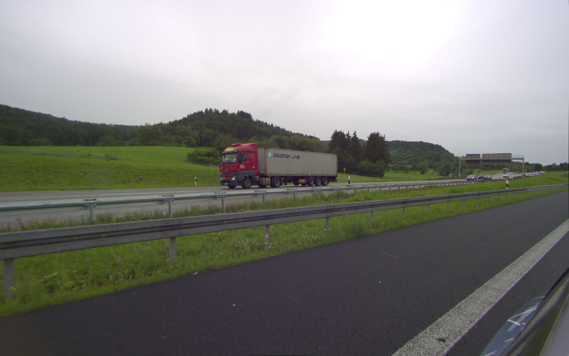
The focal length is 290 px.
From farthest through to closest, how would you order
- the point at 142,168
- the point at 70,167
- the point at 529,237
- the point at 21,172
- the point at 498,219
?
the point at 142,168 > the point at 70,167 > the point at 21,172 > the point at 498,219 > the point at 529,237

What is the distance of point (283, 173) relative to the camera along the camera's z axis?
29.0 meters

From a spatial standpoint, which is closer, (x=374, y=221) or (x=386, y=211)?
(x=374, y=221)

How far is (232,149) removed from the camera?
26200mm

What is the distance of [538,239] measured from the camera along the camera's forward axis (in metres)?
7.03

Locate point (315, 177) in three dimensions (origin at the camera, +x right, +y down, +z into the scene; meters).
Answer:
(3.93, 0.36, 33.07)

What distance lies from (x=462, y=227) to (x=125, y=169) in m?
30.2

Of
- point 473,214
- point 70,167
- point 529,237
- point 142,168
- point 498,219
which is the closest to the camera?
point 529,237

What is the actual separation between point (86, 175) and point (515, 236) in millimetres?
30198

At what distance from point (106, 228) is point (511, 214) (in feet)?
46.5

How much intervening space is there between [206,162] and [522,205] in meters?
45.1

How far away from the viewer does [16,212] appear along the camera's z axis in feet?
21.2

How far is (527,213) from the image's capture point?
39.6ft

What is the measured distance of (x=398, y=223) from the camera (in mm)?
9036

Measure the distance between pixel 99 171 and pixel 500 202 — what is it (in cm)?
3165

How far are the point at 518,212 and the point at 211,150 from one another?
52.6m

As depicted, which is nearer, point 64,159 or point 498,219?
point 498,219

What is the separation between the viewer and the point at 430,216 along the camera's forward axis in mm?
10664

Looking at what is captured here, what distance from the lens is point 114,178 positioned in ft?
90.0

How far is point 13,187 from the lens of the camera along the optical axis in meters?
21.5

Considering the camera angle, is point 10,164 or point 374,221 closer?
point 374,221

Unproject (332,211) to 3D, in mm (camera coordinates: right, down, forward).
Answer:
(1309, 899, 7412)

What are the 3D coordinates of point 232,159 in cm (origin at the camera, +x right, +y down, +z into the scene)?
(-424, -129, 2599)
